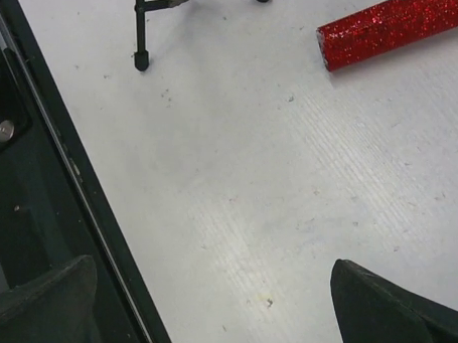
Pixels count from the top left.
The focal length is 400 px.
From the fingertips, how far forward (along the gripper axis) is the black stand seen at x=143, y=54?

329 mm or so.

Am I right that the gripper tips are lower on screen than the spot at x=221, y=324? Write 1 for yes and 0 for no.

0.

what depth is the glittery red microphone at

I'd estimate 301 mm.

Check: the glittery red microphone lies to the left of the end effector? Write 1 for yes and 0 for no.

0

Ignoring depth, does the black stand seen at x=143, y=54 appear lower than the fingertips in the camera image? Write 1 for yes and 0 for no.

0.

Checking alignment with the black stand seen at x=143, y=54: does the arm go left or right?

I'd say left.

